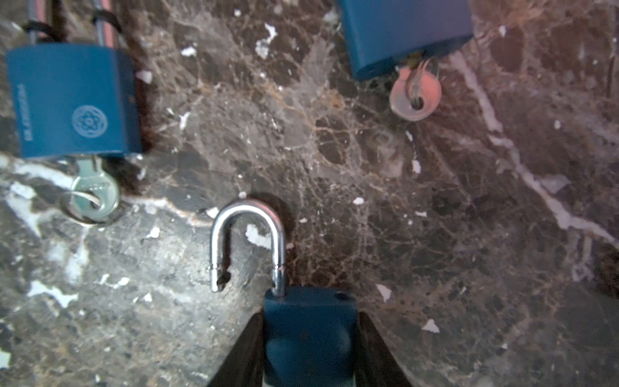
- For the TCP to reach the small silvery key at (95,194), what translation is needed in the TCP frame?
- 0.079 m left, 0.053 m up and 0.014 m forward
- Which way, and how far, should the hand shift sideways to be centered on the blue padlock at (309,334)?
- 0.002 m right
